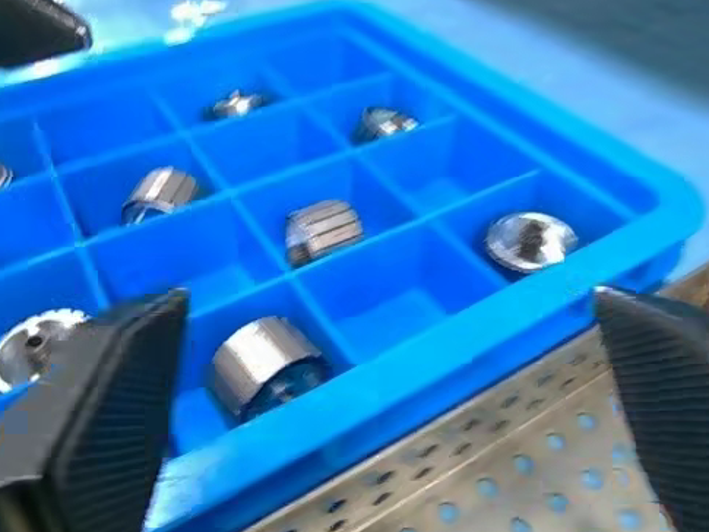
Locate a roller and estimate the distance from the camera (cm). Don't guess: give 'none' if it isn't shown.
(259,363), 16.2 centimetres

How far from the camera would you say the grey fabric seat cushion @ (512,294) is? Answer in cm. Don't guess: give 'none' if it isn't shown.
none

